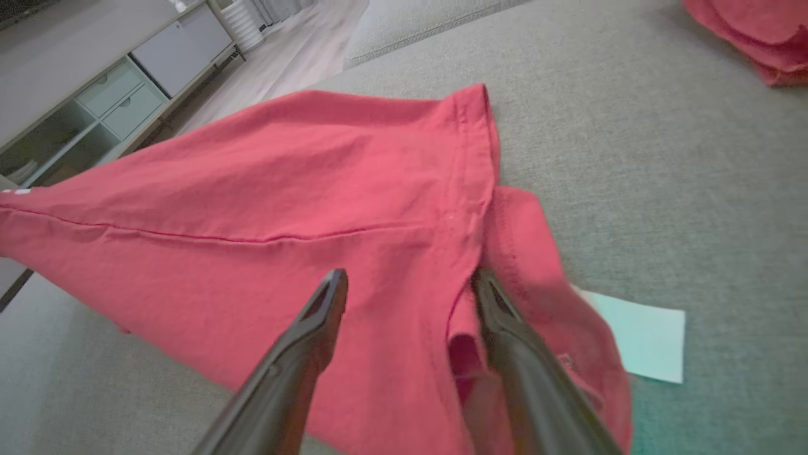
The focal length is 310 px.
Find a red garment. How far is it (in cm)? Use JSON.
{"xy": [284, 190], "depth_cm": 17.5}
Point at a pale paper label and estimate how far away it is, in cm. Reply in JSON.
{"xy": [643, 335], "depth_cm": 10.6}
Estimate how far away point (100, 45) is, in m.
1.872
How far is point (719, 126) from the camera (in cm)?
13.4
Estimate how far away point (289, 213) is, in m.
0.170
